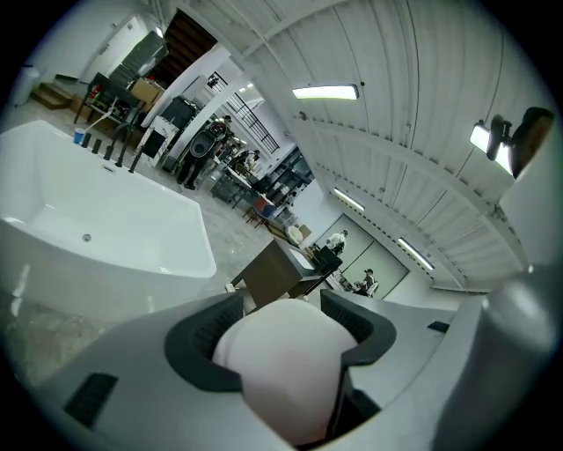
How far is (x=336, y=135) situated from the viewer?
206.5cm

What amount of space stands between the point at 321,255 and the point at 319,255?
32 millimetres

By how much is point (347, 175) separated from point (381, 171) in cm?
129.0

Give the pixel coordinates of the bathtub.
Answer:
[89,221]

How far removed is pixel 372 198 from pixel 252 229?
3.299 meters

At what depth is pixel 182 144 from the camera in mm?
2030

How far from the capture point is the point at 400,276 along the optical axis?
10.949ft

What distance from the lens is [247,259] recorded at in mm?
2108

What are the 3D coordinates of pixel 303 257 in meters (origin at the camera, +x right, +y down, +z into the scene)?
(0.272, 0.365, 1.533)

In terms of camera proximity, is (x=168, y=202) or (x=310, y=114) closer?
(x=168, y=202)

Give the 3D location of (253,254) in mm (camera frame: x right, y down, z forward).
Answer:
(-485, 508, 2408)

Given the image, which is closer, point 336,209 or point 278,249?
point 278,249

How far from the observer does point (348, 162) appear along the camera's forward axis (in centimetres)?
281.6

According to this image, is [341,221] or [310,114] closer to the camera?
[310,114]

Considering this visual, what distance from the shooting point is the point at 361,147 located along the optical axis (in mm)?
2093

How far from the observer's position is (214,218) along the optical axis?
2.288m

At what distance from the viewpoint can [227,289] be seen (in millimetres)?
1264

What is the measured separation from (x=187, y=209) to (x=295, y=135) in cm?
350.2
